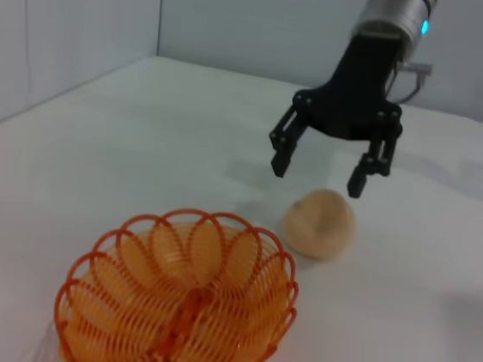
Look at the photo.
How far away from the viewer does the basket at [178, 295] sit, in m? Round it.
0.38 metres
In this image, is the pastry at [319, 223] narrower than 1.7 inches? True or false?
false
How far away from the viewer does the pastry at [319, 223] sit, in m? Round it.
0.45 metres
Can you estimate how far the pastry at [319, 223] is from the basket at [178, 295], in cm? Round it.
14 centimetres
